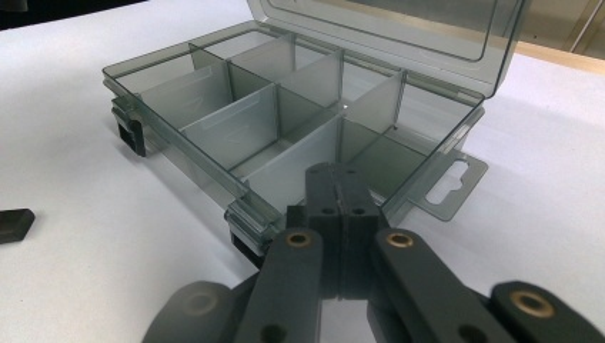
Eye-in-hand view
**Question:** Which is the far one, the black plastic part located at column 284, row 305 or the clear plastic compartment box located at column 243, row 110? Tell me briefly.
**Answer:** The clear plastic compartment box.

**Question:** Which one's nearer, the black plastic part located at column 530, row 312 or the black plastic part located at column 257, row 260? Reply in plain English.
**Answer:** Going with the black plastic part located at column 530, row 312.

